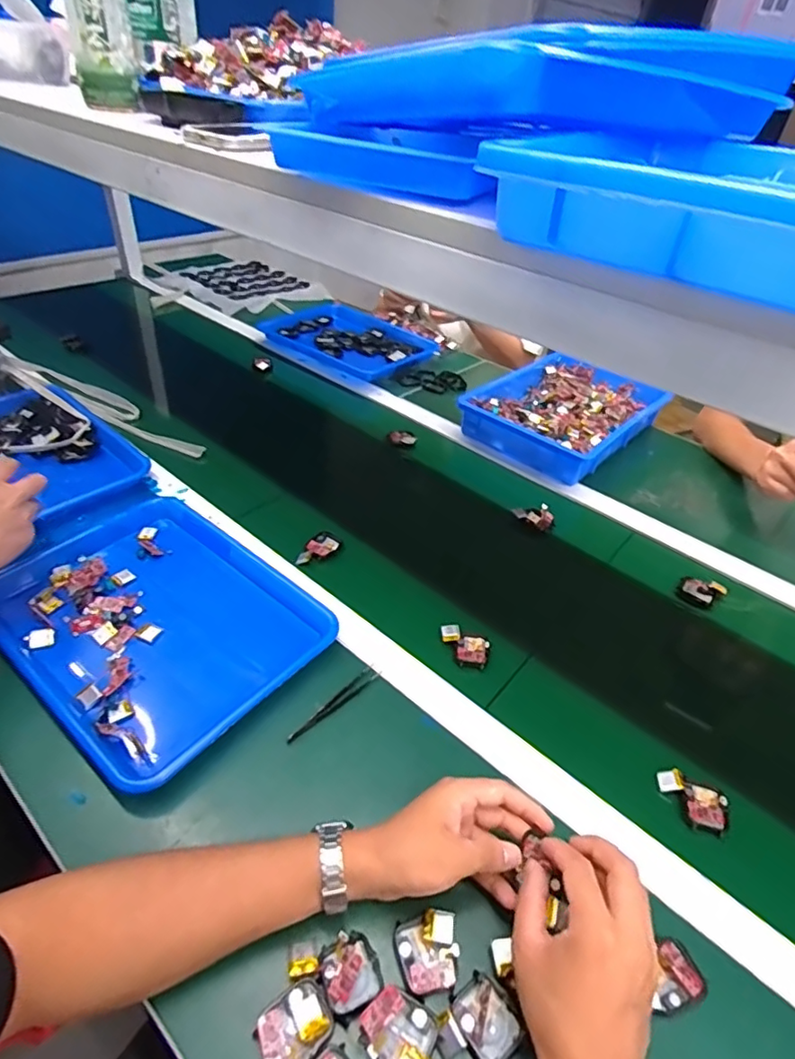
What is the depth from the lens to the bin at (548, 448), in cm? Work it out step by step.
Edge pixels: (458, 407), (671, 394)
Actual size across the line of sight: about 38.8 cm
Size in pixels = sqrt((671 - 458)^2 + (407 - 394)^2) = 213 px
Focal length: about 560 px
Depth = focal length * actual size / size in pixels = 560 * 38.8 / 213 = 102.0 cm
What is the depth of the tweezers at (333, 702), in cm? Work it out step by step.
Edge pixels: (287, 743), (375, 671)
Actual size across the line of sight: about 11.3 cm
Size in pixels = sqrt((375 - 287)^2 + (743 - 671)^2) = 114 px
Depth = focal length * actual size / size in pixels = 560 * 11.3 / 114 = 55.5 cm
